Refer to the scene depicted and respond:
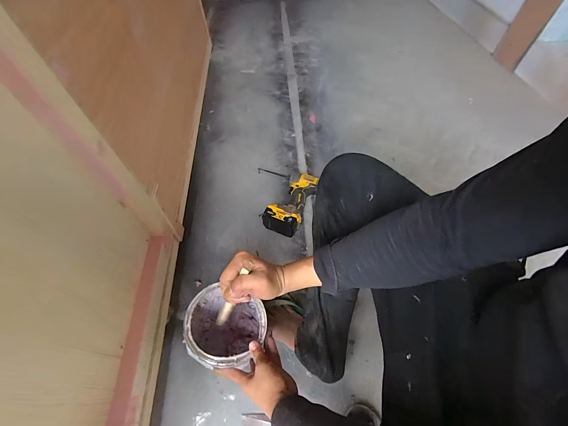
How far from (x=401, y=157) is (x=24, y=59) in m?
1.027

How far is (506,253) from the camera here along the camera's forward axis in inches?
11.70

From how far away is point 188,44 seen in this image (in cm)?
110.3

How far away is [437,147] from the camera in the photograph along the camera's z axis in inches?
39.89

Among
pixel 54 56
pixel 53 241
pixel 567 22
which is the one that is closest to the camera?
pixel 53 241

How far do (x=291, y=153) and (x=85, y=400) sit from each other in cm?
90.5

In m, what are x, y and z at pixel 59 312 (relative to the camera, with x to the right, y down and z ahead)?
(-0.355, 0.158, 0.413)

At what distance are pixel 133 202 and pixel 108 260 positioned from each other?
14.2 centimetres

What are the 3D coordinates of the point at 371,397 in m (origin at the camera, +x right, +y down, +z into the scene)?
(0.204, 0.429, 0.607)

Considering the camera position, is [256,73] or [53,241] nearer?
[53,241]

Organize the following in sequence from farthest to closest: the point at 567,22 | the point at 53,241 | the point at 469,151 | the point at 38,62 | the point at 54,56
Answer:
the point at 567,22, the point at 469,151, the point at 54,56, the point at 53,241, the point at 38,62

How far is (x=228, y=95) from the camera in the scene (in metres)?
1.271

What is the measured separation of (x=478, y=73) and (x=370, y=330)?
1.282m

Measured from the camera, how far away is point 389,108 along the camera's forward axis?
116.5cm

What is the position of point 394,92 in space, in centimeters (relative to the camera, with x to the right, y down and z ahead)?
(52.5, -57.1, 123.7)

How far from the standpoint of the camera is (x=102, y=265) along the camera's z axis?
51.2 centimetres

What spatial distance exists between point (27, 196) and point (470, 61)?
1.677m

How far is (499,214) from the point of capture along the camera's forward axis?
0.948 feet

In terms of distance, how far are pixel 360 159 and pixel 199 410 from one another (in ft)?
2.194

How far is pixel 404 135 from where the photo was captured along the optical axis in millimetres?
1085

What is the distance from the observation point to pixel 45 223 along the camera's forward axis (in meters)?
0.407

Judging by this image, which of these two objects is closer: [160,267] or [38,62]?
[38,62]
